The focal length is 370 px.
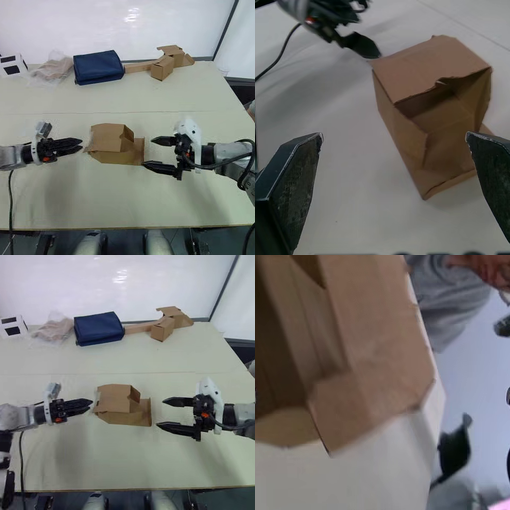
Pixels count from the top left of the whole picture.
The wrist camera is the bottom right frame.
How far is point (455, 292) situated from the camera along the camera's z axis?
0.952m

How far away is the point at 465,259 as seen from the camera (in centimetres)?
90.5

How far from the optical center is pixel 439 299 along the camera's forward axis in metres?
0.959

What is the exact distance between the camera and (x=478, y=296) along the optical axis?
0.963 m

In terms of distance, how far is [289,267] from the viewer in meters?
0.207

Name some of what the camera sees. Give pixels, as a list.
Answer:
- hollow box [329, 285]
